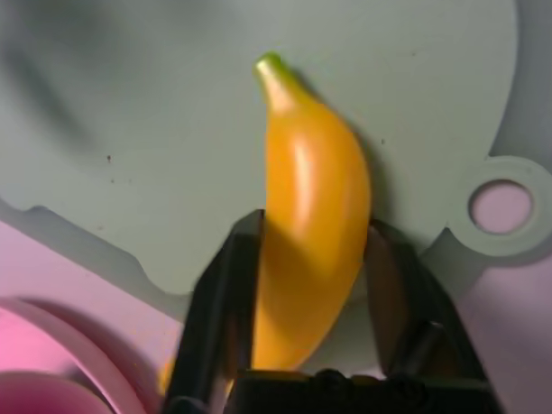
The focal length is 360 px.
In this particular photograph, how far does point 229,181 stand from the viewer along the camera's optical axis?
15.9 centimetres

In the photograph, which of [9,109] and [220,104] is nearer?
[220,104]

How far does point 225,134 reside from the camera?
6.10 inches

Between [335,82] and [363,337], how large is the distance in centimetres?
10.7

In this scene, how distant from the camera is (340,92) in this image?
0.134 metres

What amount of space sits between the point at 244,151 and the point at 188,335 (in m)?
0.093

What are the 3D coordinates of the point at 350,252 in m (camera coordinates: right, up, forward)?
(0.024, -0.015, 0.116)

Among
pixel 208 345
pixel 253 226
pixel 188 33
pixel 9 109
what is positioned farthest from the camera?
pixel 9 109

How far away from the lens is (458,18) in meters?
0.114

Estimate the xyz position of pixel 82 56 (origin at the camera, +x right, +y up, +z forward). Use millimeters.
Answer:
(-95, 74, 174)

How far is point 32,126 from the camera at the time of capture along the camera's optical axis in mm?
195

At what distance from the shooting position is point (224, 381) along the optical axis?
0.072 meters

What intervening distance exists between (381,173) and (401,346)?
7.0 cm

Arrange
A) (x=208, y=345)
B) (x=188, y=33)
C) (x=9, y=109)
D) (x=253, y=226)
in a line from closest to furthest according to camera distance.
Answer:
(x=208, y=345) → (x=253, y=226) → (x=188, y=33) → (x=9, y=109)

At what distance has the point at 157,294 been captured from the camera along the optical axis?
7.46 inches

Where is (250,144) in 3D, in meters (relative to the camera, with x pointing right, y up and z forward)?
(-0.011, 0.026, 0.152)

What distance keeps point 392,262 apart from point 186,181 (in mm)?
106

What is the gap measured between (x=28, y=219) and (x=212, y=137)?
13.7cm

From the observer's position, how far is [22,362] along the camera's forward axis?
0.233 m

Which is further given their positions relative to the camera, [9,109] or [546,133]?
[9,109]

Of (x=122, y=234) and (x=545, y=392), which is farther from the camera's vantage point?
(x=122, y=234)

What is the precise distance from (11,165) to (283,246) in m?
0.184

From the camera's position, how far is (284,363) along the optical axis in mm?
129
